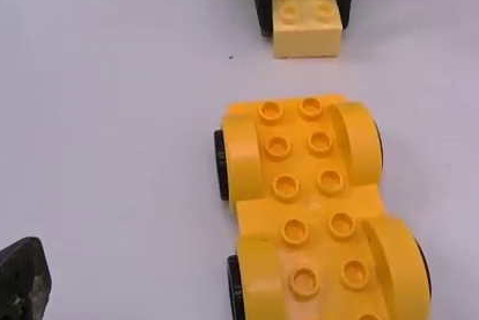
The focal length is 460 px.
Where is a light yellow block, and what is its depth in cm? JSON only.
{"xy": [308, 28], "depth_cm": 21.3}
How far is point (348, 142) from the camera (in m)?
0.165
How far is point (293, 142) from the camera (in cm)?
17.5
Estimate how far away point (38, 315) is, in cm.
9.2
